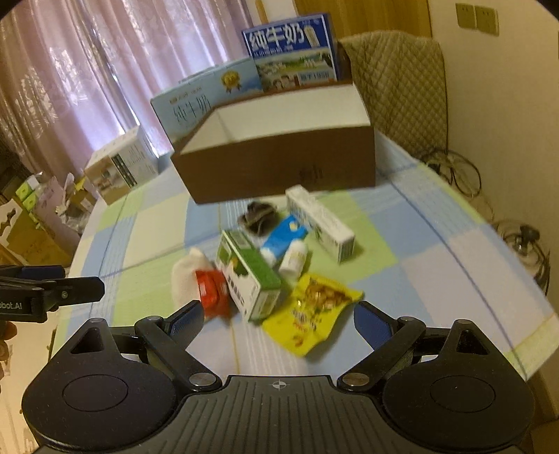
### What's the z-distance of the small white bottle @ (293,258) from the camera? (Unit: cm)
~32.8 centimeters.

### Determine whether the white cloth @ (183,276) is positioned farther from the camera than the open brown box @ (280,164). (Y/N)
N.

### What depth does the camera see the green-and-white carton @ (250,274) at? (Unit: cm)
~28.5 centimeters.

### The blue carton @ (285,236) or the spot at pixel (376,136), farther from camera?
The spot at pixel (376,136).

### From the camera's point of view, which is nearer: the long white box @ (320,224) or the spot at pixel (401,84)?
The long white box @ (320,224).

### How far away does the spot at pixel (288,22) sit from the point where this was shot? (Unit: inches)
~18.7 inches.

